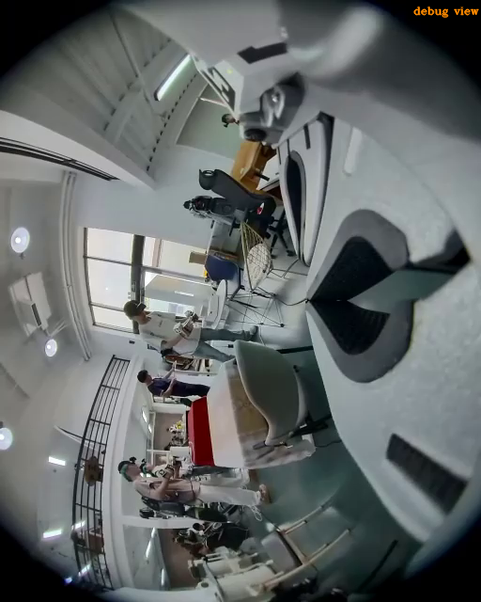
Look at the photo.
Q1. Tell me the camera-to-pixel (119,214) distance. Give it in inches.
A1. 102.0 inches

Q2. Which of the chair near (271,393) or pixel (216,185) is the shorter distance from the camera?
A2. the chair near (271,393)

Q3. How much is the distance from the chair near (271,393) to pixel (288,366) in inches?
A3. 7.2 inches

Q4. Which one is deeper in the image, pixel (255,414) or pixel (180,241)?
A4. pixel (180,241)

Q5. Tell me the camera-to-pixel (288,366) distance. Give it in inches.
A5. 21.6 inches

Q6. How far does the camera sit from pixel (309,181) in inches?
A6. 2.5 inches

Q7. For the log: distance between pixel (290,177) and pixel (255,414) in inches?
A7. 36.9 inches

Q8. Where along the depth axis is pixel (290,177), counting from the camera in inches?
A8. 3.9 inches

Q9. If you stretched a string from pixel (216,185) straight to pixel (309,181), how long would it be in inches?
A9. 64.6 inches

